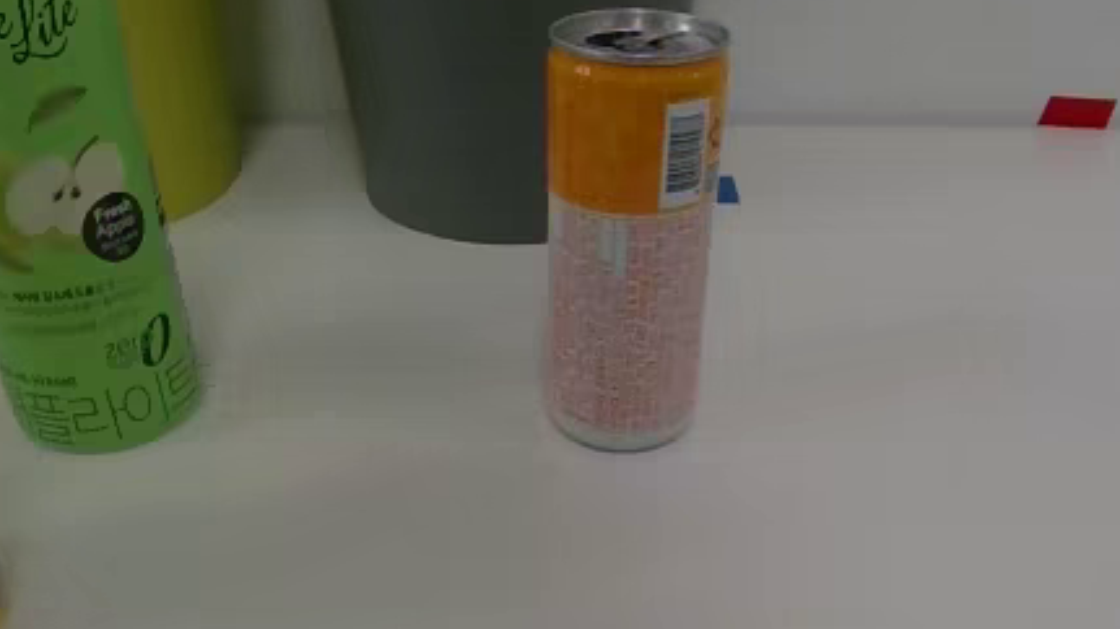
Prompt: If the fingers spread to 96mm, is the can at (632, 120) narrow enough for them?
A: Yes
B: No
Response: A

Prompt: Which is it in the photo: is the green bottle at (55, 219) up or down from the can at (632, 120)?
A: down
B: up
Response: A

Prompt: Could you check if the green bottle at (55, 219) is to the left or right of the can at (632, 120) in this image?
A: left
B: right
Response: A

